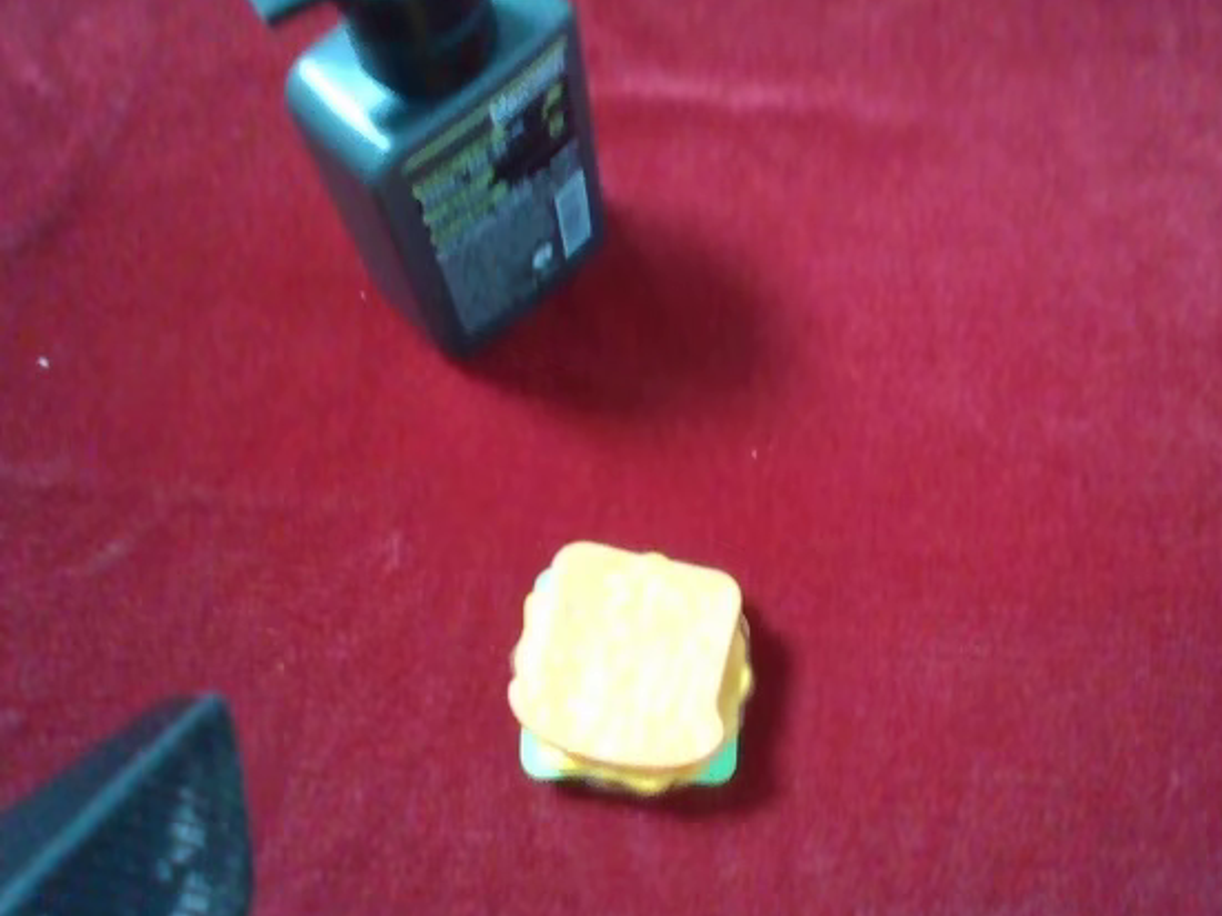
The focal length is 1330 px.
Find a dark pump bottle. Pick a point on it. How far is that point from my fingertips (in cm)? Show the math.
Where the fingertips would meet: pixel (757, 783), depth: about 12.0 cm
Dark pump bottle: pixel (440, 105), depth: about 29.2 cm
Ahead = object depth - fingertip depth = 29.2 - 12.0 = 17.2 cm
Right of the fingertips: about -6.2 cm
Down from the fingertips: about -10.4 cm
Straight-line distance = sqrt(ahead^2 + right^2 + down^2) = sqrt(17.2^2 + (-6.2)^2 + (-10.4)^2) = 21.0 cm
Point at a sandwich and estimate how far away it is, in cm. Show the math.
Pixel: (633, 677)
Opposite edges: (515, 653), (750, 688)
Apparent size = sqrt((750 - 515)^2 + (688 - 653)^2) = 238 px
Real size: about 5.8 cm
Depth = focal length * real size / apparent size = 1330 * 5.8 / 238 = 32.4 cm
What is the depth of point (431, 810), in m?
0.338
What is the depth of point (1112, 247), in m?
0.396
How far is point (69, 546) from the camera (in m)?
0.364
